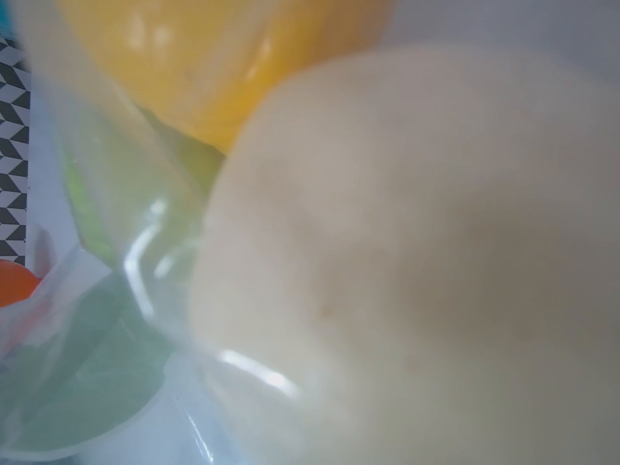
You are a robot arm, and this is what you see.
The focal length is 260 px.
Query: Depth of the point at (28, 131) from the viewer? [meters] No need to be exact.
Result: Approx. 0.41 meters.
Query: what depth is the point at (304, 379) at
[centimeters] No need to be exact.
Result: Approx. 10 centimeters.
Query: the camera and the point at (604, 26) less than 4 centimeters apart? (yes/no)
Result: No.
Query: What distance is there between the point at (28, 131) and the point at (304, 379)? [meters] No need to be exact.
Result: Approx. 0.60 meters.
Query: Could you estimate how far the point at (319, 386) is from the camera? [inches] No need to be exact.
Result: Approx. 4 inches.
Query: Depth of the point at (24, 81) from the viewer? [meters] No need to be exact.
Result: Approx. 0.40 meters.
